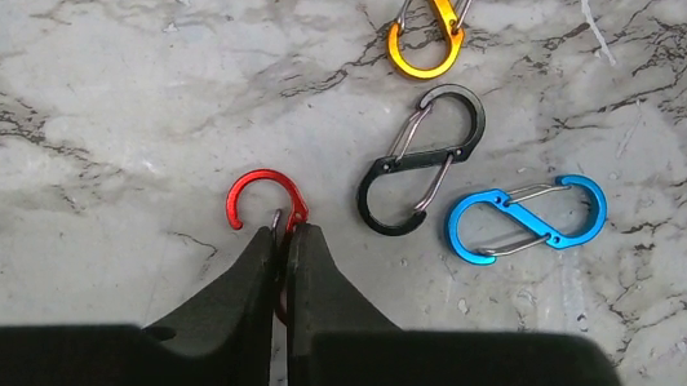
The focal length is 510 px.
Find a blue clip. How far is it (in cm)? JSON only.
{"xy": [505, 200], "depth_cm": 15.4}
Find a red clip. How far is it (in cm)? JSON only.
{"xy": [298, 213], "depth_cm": 15.3}
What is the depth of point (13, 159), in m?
0.148
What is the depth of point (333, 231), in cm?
15.5
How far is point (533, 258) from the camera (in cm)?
16.1
